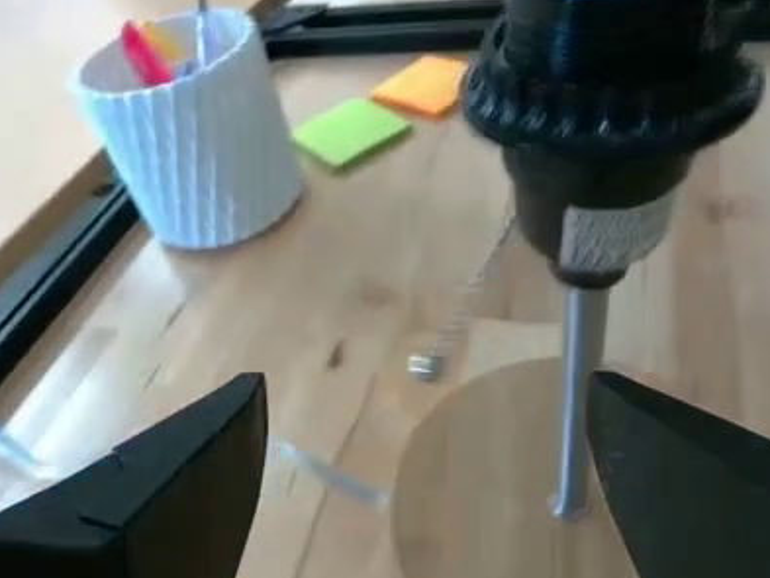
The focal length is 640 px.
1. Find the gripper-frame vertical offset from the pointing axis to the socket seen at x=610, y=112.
47 millimeters up
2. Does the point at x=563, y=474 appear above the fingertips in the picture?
No
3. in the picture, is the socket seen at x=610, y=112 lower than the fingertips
No
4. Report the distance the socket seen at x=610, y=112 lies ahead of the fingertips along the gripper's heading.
14 millimeters
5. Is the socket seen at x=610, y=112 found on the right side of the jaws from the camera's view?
Yes
